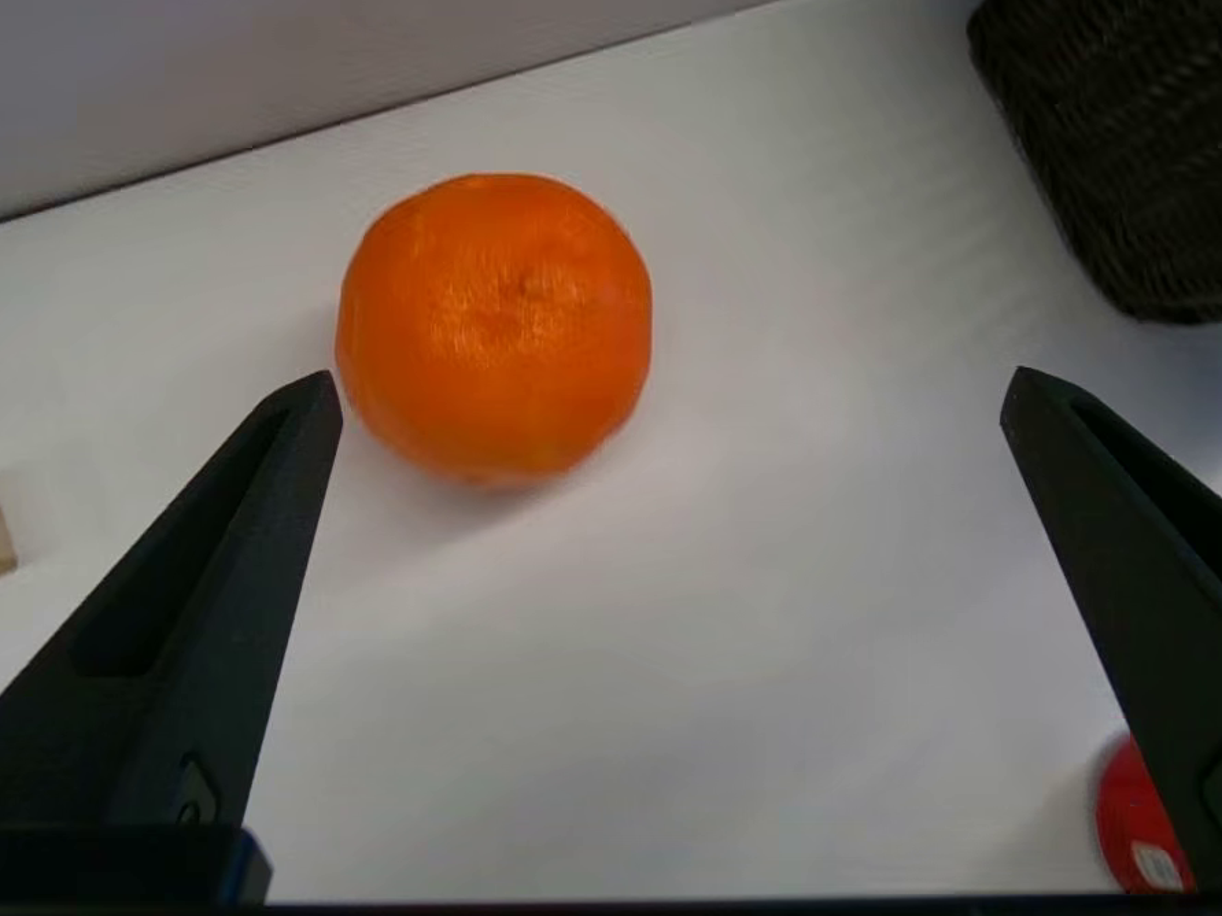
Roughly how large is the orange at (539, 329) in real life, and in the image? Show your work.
True size ~ 7.0 cm
Opposite edges: (338, 329), (650, 329)
Size in the image = 650 - 338 = 312 px
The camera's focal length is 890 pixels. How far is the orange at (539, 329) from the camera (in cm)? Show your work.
Distance from the camera = focal length * true size / size in the image = 890 * 7.0 / 312 = 20.0 cm
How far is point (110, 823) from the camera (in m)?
0.061
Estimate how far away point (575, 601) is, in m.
0.245
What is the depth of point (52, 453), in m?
0.223
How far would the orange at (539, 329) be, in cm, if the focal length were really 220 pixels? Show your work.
Distance from the camera = focal length * true size / size in the image = 220 * 7.0 / 312 = 4.9 cm
